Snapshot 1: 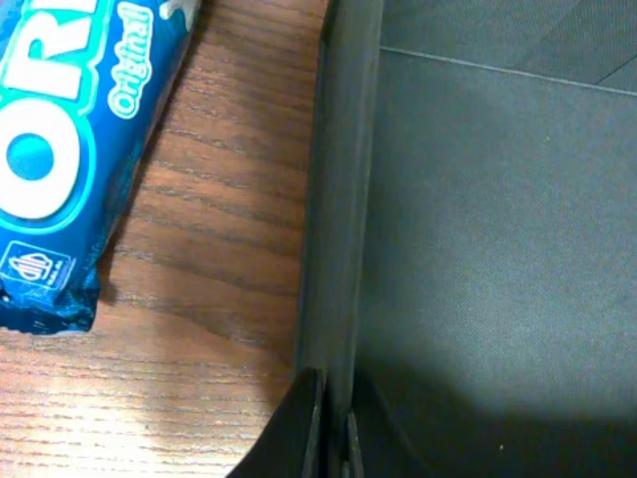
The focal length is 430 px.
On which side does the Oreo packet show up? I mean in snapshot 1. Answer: Left.
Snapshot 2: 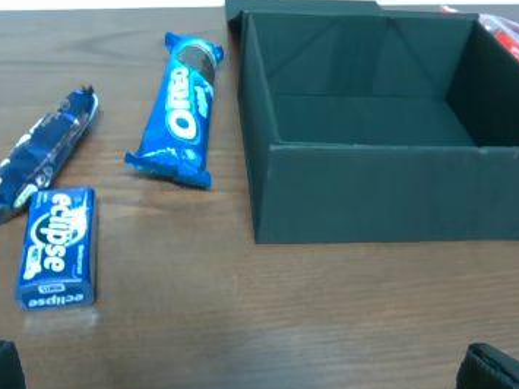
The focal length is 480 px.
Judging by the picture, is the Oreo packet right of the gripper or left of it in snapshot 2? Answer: Left.
